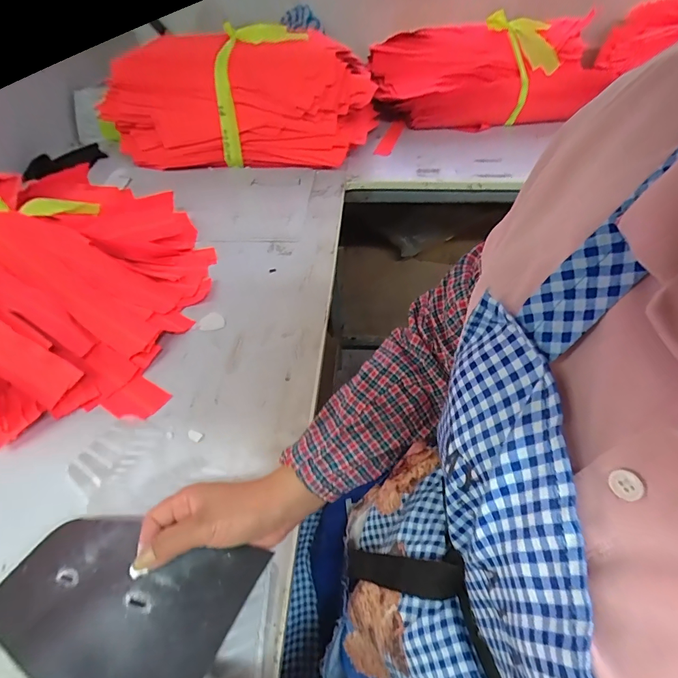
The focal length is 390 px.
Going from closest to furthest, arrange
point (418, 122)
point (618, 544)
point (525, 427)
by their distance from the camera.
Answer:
point (618, 544), point (525, 427), point (418, 122)

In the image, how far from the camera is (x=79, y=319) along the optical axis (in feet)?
1.82

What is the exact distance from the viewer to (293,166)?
3.333ft

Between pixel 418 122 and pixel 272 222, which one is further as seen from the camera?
pixel 418 122

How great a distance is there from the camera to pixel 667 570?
0.13m

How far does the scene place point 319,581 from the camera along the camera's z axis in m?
0.47

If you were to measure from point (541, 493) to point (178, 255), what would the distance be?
0.73 m

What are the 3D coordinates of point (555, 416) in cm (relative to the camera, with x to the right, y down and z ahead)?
(9.2, 3.3, 16.6)

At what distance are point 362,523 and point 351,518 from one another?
0.044ft

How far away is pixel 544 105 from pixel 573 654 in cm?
136.6

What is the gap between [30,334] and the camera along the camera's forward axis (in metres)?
0.49

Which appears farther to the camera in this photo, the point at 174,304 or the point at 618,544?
the point at 174,304

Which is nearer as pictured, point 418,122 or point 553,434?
point 553,434

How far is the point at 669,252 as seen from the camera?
127 mm

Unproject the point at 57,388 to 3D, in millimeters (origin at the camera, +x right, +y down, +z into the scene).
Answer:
(-366, 64, 503)

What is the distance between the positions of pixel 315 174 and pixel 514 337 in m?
0.91

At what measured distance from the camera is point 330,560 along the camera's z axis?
1.497ft

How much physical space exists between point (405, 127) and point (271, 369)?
3.076ft

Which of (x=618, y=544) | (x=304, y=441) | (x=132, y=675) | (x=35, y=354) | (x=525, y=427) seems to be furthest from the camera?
(x=35, y=354)

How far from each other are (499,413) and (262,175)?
37.71 inches

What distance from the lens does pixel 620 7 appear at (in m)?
1.32

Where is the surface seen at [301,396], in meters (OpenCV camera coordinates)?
(-0.051, 0.078, 0.526)

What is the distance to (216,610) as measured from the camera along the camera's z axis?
0.28 m
